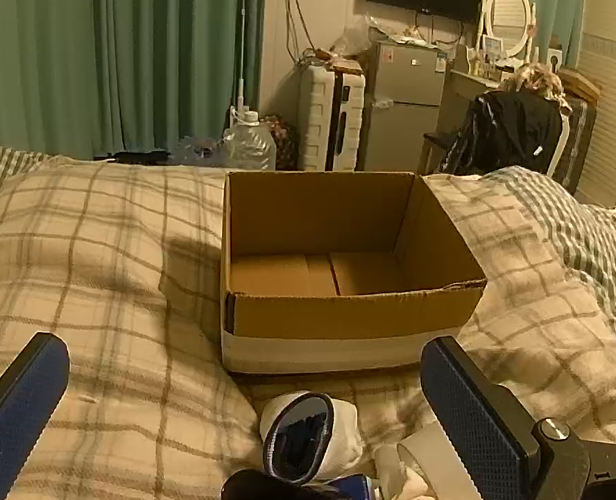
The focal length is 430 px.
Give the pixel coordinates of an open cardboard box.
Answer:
[344, 268]

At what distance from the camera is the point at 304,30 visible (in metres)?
2.140

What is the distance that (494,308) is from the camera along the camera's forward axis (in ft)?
1.428

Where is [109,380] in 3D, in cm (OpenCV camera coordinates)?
(-13.4, 9.3, 26.3)

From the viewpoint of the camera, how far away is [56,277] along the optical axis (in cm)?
33.5

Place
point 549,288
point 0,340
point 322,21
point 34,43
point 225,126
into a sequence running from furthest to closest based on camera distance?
point 225,126 → point 322,21 → point 34,43 → point 549,288 → point 0,340

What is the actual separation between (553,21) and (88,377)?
3.113 m

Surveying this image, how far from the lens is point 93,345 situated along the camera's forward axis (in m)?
0.280

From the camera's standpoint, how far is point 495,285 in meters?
0.454

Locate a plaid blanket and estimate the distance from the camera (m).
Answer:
(94,268), 0.347 m

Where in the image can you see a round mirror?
[300, 437]

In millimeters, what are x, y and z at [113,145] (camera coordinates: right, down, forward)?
(-1119, -602, 2236)

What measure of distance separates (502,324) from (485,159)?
129.1 centimetres

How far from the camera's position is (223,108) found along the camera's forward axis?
91.25 inches

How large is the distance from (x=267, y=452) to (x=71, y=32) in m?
1.969

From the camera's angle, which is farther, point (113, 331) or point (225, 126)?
point (225, 126)

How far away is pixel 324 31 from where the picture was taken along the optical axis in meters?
2.154

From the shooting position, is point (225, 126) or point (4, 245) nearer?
point (4, 245)

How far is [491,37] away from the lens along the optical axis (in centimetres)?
218.2

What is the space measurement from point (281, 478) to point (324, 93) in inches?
75.57
